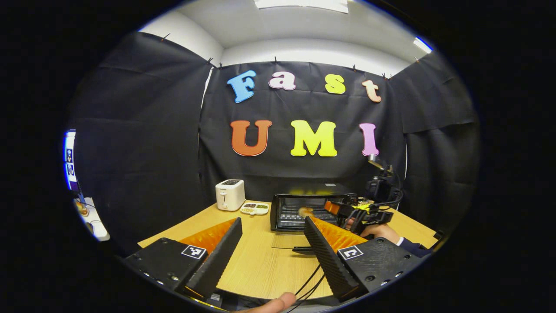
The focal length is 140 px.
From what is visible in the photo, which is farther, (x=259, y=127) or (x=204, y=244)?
(x=259, y=127)

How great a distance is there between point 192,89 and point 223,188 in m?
0.866

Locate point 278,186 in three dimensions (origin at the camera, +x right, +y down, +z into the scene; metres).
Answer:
(0.012, 0.208, 0.929)

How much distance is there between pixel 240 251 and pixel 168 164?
28.26 inches

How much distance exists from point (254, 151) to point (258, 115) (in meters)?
0.312

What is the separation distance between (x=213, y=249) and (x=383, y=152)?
115.2cm

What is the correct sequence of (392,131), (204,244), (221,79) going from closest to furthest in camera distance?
1. (204,244)
2. (392,131)
3. (221,79)

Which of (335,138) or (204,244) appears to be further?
(335,138)

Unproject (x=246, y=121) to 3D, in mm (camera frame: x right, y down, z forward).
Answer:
(-221, -325, 973)

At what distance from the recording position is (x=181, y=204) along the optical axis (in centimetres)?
74.4

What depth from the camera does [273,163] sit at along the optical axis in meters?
0.933

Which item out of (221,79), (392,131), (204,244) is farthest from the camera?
(221,79)

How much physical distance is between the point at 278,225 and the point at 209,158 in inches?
30.34

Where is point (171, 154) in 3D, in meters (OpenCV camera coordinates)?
(-0.668, -0.038, 0.698)

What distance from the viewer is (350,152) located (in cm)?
87.8

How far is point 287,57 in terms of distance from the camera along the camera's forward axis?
1.003 m

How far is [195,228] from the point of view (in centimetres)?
41.5

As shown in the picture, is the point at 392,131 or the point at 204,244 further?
the point at 392,131

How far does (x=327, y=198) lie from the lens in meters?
0.438

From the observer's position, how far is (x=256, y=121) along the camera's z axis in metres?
0.959

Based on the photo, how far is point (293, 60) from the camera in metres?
0.999

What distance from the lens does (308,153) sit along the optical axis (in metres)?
0.918

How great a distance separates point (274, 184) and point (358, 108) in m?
0.927
